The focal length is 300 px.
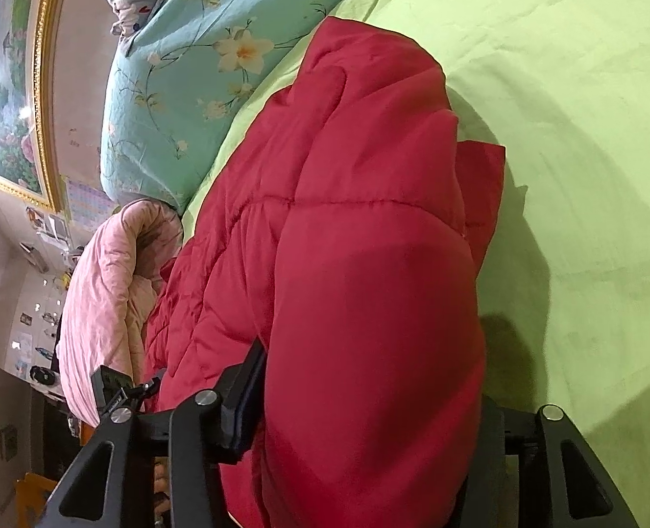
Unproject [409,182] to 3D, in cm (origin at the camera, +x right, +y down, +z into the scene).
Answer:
(2.3, -2.2, 7.7)

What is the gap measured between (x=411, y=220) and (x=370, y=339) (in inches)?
1.23

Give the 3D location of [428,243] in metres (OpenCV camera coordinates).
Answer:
(0.026, -0.005, 0.072)

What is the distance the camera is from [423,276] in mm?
70

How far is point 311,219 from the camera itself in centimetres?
9.0

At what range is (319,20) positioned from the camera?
371mm

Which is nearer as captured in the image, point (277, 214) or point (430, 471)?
point (430, 471)

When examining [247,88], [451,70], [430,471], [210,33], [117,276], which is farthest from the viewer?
[117,276]

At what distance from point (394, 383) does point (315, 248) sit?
0.04 meters

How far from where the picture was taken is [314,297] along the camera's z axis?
0.08m

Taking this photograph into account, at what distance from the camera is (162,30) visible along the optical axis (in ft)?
1.18

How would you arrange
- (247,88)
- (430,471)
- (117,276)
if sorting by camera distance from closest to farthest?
(430,471) → (247,88) → (117,276)

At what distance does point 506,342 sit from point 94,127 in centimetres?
128.7

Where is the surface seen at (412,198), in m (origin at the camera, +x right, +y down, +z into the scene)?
(0.023, -0.017, 0.076)

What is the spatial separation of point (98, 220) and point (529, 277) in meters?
1.89

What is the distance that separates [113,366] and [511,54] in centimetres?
88.4

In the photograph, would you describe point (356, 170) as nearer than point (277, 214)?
Yes

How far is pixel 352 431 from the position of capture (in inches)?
2.43

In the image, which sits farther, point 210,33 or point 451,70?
point 210,33

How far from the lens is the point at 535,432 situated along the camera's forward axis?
0.200 ft

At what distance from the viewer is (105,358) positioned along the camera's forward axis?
58.1cm

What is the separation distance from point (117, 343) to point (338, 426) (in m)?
0.77

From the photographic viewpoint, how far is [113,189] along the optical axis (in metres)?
0.76
